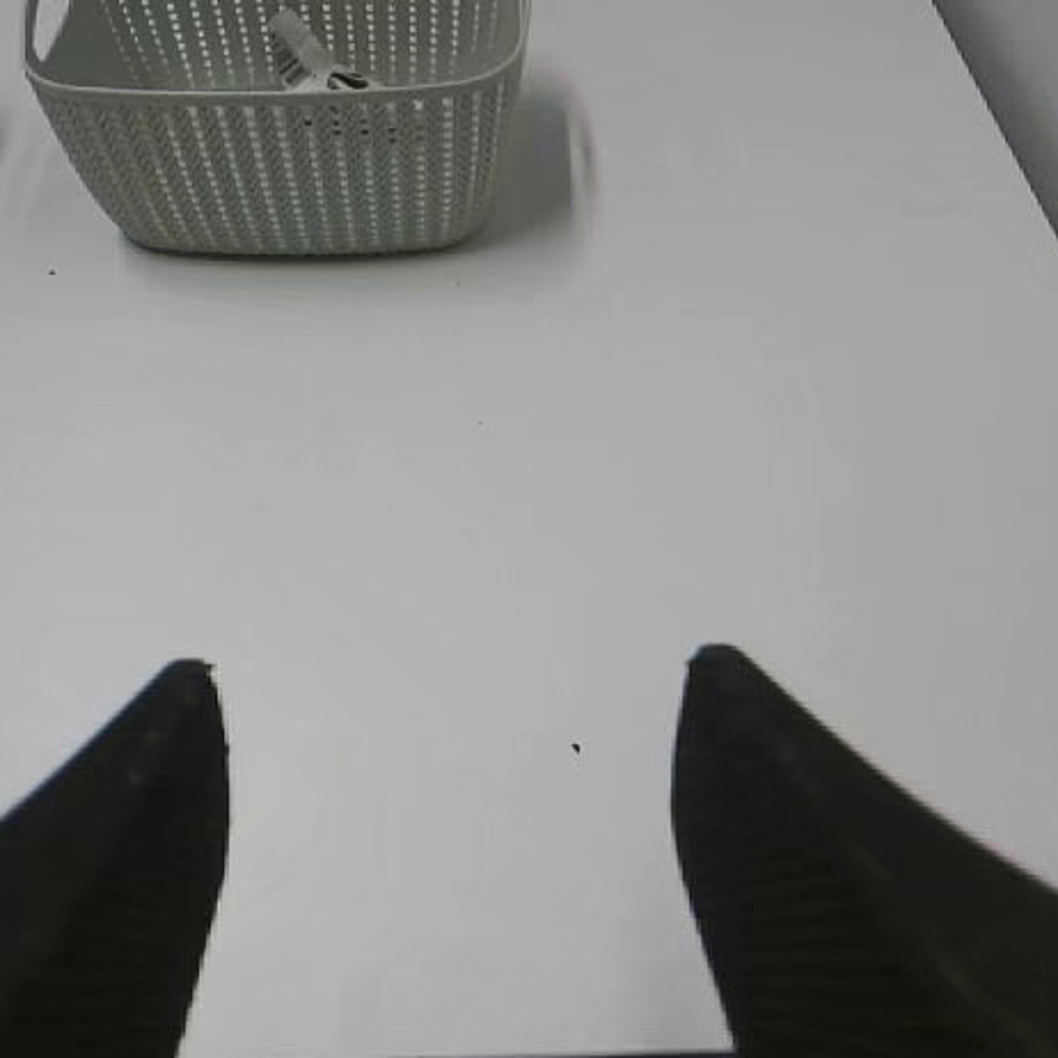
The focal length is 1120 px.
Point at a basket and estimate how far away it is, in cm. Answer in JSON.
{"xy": [278, 172], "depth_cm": 45.8}
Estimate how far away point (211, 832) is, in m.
0.113
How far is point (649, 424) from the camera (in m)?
0.436
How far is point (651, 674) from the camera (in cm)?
37.0
